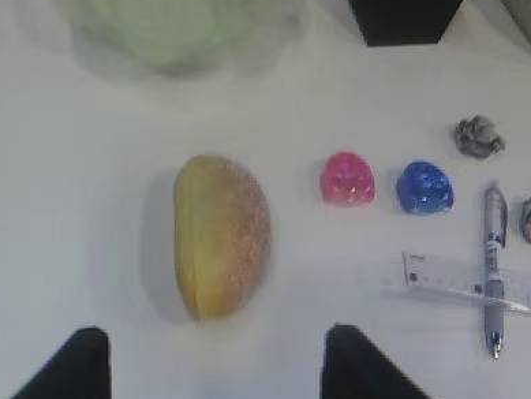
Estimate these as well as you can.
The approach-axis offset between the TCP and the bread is 26.5cm.
